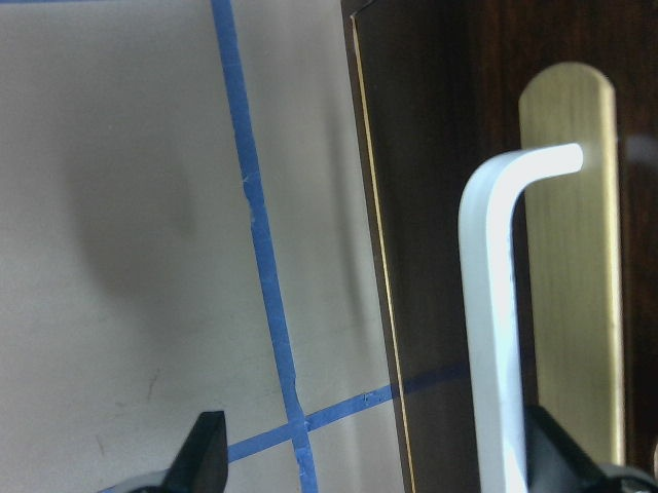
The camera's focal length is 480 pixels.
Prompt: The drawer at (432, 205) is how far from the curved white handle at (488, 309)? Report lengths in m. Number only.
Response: 0.093

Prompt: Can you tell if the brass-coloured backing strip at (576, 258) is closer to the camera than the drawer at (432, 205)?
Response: yes

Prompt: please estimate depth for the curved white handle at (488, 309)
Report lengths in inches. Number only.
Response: 5.1

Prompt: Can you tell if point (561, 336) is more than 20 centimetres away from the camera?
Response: no

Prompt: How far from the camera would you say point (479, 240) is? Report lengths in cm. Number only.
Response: 12.5

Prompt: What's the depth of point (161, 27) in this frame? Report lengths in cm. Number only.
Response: 22.7

